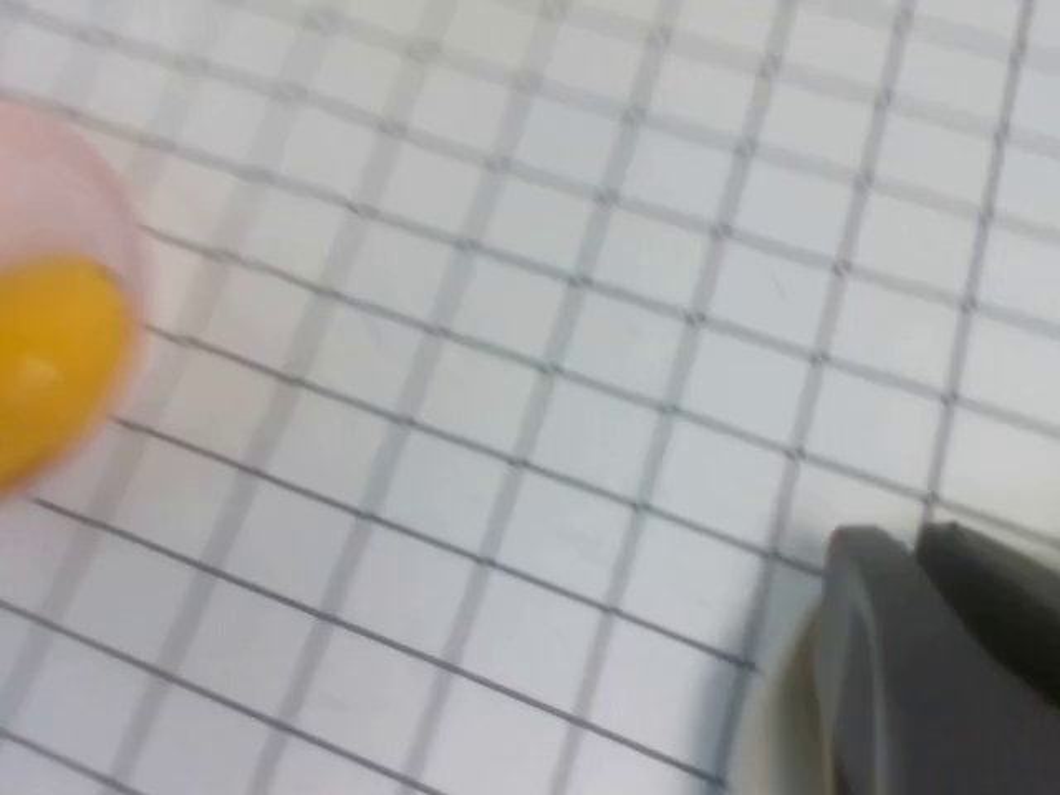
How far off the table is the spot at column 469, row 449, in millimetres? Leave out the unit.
0
